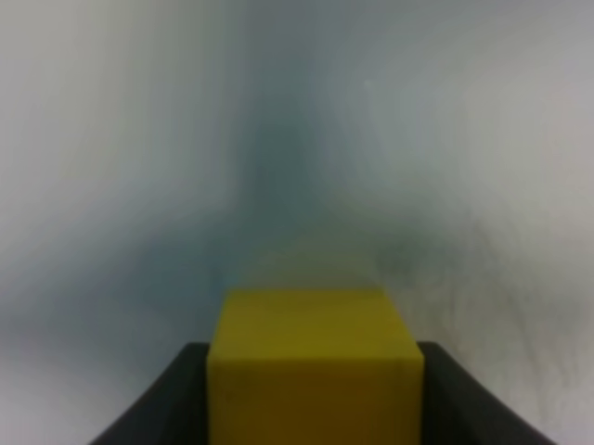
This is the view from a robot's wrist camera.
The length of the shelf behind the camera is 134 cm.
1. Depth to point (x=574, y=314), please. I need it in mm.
About 160 mm
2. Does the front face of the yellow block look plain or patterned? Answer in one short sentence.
The front face of the block looks plain.
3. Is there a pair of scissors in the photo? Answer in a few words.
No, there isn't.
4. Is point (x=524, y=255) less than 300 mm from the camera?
Yes
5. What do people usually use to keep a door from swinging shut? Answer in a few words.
A doorstop
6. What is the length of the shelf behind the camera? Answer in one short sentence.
The shelf behind the camera is 134 cm long.
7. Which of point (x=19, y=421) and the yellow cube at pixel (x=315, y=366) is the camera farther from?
Point (x=19, y=421)
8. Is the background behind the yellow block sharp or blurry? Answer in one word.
Blurry
